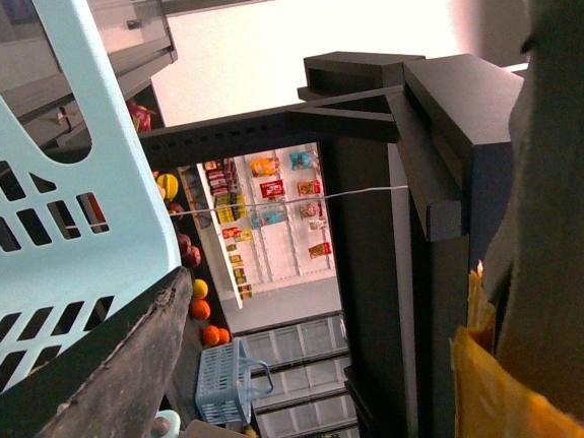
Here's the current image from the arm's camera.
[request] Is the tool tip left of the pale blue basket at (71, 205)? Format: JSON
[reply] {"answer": false}
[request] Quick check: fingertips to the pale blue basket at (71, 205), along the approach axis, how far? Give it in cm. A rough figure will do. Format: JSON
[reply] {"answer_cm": 11}
